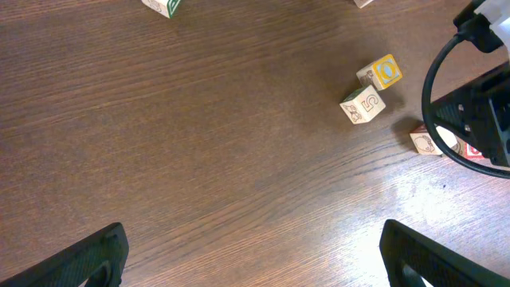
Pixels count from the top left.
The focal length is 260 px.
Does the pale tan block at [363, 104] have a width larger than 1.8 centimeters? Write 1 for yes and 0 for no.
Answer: 1
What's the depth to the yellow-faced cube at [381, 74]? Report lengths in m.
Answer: about 0.287 meters
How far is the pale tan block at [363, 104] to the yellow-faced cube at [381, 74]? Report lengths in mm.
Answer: about 41 millimeters
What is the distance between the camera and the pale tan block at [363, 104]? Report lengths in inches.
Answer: about 11.1 inches
